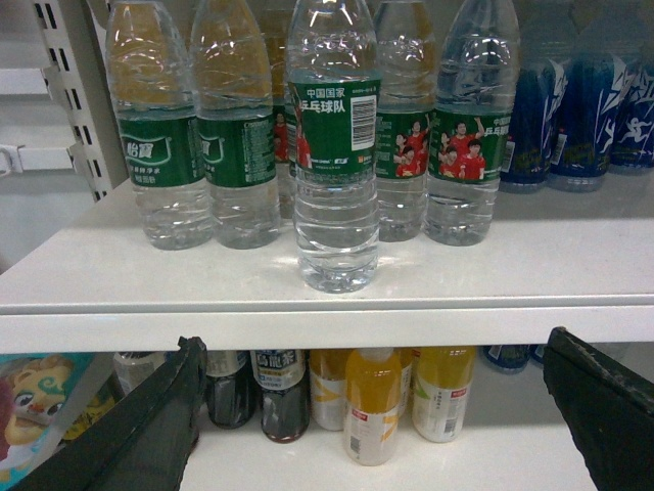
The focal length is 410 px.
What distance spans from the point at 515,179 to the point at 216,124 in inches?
13.71

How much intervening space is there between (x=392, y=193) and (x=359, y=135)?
0.366 ft

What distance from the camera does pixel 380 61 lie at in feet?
1.002

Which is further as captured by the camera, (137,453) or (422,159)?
(422,159)

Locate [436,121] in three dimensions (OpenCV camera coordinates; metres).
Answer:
(0.083, -0.111, 0.333)

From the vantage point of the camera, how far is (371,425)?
17.89 inches

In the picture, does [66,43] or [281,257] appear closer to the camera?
[281,257]

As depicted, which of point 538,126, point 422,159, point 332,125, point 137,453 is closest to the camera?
point 137,453

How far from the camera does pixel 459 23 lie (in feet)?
0.998

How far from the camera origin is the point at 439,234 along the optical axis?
37.4 centimetres

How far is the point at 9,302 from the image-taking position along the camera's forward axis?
300 millimetres

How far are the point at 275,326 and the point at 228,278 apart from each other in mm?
62

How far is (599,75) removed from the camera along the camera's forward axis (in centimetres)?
42.7

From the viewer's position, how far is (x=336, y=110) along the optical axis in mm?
240

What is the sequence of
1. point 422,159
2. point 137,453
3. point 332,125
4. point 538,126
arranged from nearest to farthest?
point 137,453, point 332,125, point 422,159, point 538,126

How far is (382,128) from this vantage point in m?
0.327

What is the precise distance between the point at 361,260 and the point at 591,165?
1.120 feet

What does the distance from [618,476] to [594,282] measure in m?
0.287

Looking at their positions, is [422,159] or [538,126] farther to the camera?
[538,126]

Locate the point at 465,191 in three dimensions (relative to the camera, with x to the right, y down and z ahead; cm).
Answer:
(11.0, -5.5, 34.5)

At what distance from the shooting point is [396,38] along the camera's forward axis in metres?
0.299

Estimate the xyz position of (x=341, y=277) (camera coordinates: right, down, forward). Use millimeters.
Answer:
(4, 16, 306)

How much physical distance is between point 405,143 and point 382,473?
38.9 centimetres
